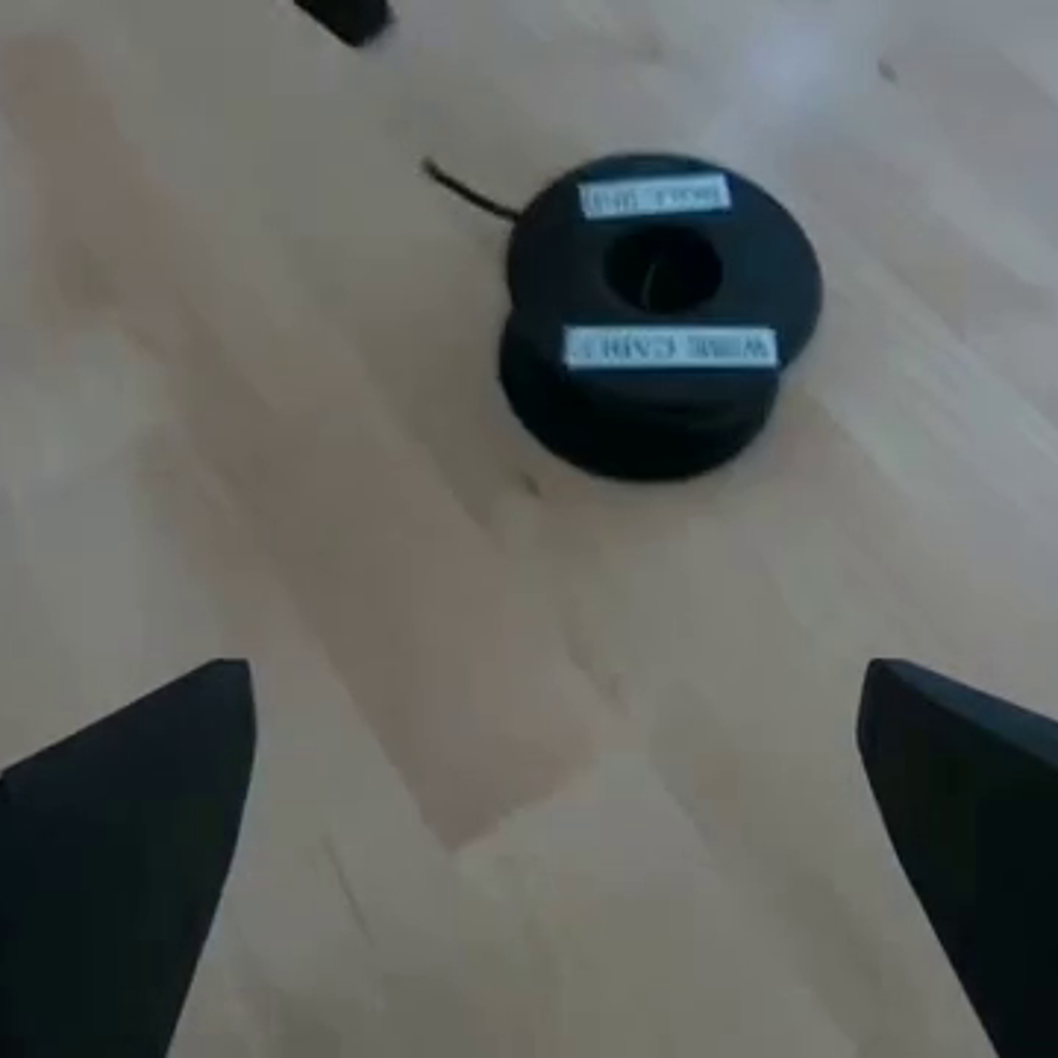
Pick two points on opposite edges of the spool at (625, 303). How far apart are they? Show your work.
Physical size ≈ 7.3 cm
Edge pixels: (621, 157), (630, 480)
Size in the image = √((630 − 621)² + (480 − 157)²) = 323 px
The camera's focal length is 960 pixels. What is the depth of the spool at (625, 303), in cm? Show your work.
Distance = focal length × physical size ÷ size in the image = 960 × 7.3 ÷ 323 = 21.7 cm
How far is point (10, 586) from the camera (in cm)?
20.5
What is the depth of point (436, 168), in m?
0.259
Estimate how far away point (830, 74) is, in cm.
27.7
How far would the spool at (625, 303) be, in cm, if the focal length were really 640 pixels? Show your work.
Distance = focal length × physical size ÷ size in the image = 640 × 7.3 ÷ 323 = 14.5 cm
